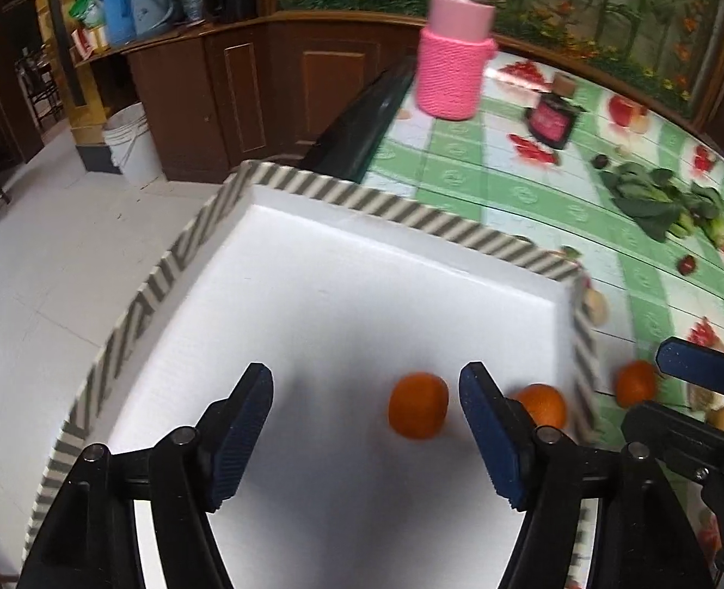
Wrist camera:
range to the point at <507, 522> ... 125mm
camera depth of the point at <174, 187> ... 1369mm
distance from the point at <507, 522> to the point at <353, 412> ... 97mm
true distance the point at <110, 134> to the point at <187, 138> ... 472mm
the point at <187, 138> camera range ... 1190mm
